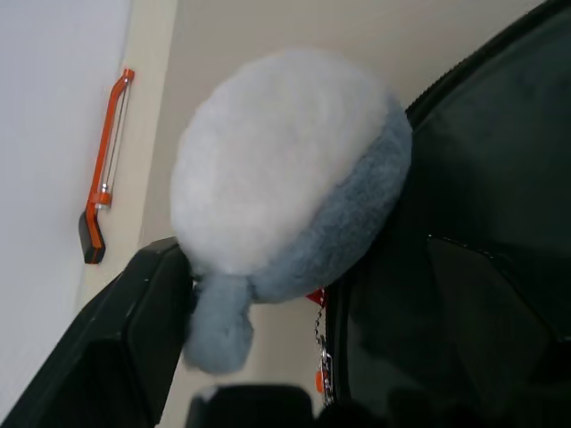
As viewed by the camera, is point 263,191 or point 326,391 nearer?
point 263,191

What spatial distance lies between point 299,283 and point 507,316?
0.043 meters

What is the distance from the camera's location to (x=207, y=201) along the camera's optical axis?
0.081 meters

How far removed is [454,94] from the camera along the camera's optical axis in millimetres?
107

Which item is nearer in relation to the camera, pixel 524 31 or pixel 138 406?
pixel 138 406

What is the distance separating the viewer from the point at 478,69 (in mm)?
104

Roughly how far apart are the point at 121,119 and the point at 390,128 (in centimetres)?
46.0

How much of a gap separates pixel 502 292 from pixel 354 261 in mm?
38

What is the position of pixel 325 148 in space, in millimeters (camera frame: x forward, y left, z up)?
(85, -10, 16)

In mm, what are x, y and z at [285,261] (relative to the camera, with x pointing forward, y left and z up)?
(81, 0, -11)

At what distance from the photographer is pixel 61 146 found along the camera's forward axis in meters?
0.471

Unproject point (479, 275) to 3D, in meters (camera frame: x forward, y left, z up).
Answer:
(0.073, -0.041, -0.013)

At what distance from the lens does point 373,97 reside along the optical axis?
90 mm

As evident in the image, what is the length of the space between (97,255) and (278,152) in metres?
0.423

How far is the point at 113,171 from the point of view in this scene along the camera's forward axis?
0.457 m

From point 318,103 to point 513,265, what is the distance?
0.181 ft

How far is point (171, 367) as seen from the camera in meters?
0.076

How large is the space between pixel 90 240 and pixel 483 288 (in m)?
0.462

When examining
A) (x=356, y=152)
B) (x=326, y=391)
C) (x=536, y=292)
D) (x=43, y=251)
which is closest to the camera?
(x=536, y=292)

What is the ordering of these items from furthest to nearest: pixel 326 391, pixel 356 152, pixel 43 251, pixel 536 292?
pixel 43 251
pixel 326 391
pixel 356 152
pixel 536 292

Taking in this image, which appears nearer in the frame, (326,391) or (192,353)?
(192,353)

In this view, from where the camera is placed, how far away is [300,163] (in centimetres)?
8.1

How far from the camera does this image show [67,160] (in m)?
0.476
